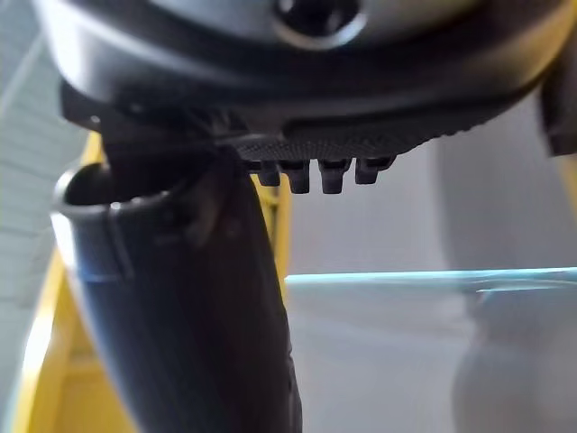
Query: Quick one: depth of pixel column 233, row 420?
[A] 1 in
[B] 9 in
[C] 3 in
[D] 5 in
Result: [C]
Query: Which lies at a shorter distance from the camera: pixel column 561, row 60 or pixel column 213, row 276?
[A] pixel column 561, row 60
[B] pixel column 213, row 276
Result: [B]
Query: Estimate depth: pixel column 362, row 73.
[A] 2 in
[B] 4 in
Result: [A]
